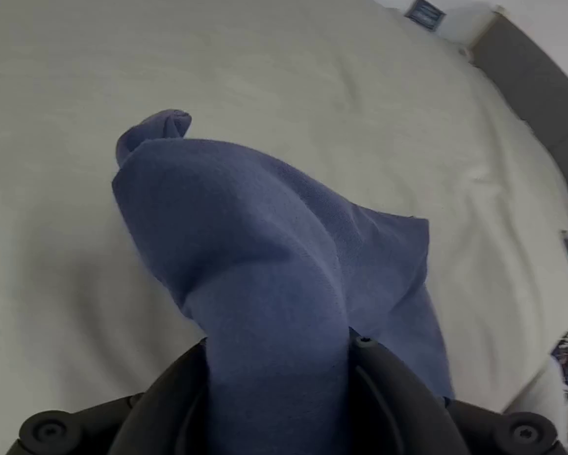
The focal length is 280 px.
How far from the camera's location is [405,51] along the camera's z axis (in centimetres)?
53.7

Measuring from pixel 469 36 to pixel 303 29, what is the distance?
3.862 feet

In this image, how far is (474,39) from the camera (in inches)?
35.61

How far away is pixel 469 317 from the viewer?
253 mm

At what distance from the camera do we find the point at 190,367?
84 mm

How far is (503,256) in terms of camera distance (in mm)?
330

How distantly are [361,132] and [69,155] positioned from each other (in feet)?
0.96

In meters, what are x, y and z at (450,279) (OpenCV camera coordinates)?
(0.178, 0.059, 0.264)

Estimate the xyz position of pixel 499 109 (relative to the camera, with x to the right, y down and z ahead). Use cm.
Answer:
(69.1, -36.1, 66.2)

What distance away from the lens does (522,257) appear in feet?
1.17

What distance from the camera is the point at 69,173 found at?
162mm

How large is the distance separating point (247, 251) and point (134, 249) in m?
0.11

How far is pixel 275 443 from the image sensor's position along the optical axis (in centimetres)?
6.9

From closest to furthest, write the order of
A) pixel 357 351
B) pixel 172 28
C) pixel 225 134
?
pixel 357 351 < pixel 225 134 < pixel 172 28

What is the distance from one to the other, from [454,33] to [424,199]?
1.25 m

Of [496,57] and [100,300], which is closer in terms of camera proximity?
[100,300]

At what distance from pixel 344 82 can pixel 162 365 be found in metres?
0.37

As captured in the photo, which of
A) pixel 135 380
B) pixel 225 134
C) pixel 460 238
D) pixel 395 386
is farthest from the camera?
pixel 460 238

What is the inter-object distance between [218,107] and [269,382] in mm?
230

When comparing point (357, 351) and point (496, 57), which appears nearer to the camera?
point (357, 351)

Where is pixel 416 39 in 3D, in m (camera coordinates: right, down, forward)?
(0.411, -0.567, 0.660)

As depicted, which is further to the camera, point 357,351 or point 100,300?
point 100,300

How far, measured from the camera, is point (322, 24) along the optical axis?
413mm
